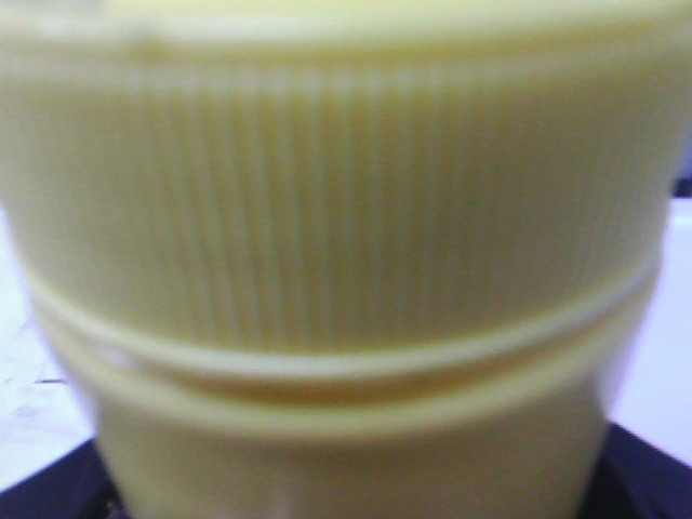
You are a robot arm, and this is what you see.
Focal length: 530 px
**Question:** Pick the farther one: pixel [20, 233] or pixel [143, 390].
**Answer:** pixel [20, 233]

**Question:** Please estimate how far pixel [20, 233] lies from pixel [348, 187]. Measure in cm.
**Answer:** about 12 centimeters

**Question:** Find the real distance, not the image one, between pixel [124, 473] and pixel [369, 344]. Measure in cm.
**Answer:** about 7 centimeters

